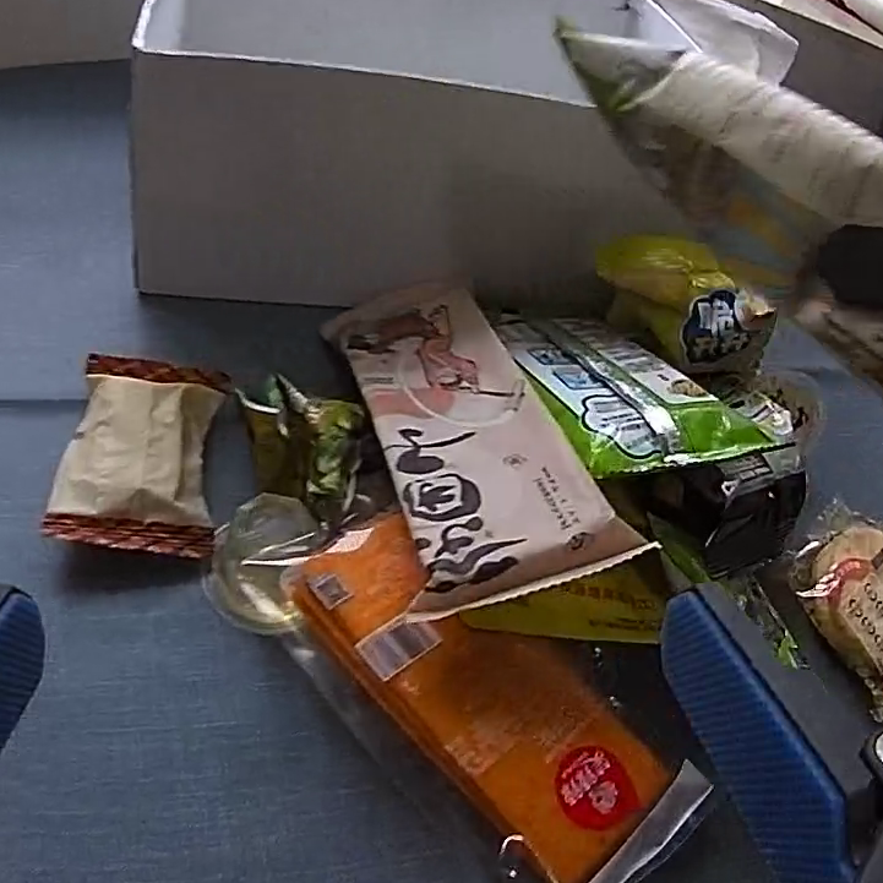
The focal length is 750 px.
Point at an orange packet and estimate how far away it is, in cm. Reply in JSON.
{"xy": [484, 713], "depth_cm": 19.5}
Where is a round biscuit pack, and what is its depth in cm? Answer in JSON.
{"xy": [876, 603], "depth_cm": 25.6}
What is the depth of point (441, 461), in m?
0.232
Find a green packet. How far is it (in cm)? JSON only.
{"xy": [631, 394], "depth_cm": 24.8}
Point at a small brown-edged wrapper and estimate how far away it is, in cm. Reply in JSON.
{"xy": [135, 456], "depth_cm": 25.4}
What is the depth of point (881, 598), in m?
0.258
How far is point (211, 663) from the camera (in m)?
0.228
